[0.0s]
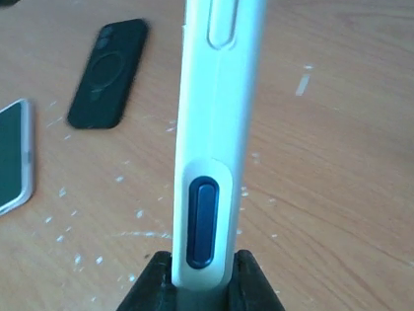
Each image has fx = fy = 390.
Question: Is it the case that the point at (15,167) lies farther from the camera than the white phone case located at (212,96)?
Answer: yes

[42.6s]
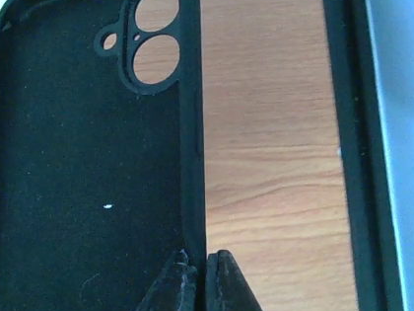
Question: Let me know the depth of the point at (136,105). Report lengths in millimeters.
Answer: 110

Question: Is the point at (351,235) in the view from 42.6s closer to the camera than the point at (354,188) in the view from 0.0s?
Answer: yes

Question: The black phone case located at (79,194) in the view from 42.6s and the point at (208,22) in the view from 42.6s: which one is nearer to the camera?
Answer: black phone case located at (79,194) in the view from 42.6s

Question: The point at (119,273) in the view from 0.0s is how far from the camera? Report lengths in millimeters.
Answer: 344

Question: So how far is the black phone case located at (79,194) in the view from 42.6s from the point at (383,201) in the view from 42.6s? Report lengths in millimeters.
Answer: 190

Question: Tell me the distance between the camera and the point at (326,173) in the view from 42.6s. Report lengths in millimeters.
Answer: 208

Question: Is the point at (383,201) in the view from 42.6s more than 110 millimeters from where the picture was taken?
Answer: yes

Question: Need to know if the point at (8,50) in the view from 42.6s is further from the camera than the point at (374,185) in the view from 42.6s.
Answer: no

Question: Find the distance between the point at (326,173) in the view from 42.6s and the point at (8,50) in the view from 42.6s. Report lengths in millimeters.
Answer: 161

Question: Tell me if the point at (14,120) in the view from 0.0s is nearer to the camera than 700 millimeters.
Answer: yes

